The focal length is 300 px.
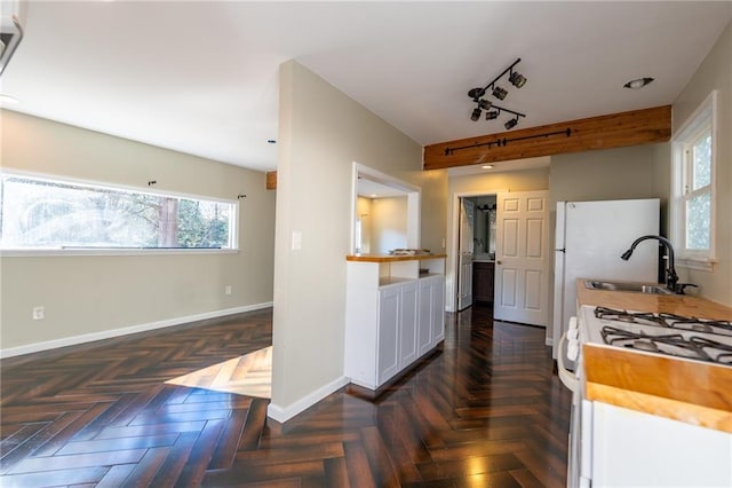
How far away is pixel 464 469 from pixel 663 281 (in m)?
2.42

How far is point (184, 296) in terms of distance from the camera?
427 centimetres

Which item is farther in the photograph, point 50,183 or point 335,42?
point 50,183

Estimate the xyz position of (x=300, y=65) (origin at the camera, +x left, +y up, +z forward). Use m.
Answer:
(0.45, 1.23, 2.08)

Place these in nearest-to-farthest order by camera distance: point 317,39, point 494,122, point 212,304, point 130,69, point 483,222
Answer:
1. point 317,39
2. point 130,69
3. point 494,122
4. point 212,304
5. point 483,222

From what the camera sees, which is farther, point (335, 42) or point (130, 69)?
point (130, 69)

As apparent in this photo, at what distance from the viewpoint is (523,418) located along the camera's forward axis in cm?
206

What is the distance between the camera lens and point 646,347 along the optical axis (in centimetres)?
85

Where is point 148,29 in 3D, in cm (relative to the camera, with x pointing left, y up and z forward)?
(126, 124, 174)

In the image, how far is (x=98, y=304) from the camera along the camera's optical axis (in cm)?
350

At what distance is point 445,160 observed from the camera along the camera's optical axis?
12.1ft

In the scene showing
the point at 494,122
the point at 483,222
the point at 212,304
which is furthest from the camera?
the point at 483,222

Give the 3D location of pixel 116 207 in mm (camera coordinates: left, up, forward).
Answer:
(3067, 442, 3689)

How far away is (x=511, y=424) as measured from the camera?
1.99 metres

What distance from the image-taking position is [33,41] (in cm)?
186

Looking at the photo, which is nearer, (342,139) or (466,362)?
(342,139)

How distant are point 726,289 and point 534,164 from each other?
321 cm

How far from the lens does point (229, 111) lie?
2.86 m

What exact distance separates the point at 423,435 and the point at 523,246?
11.8 feet

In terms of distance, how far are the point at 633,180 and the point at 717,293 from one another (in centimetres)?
196

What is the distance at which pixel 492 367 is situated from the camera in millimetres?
2930

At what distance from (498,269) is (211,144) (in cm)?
453

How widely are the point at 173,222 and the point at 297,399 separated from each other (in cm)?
335
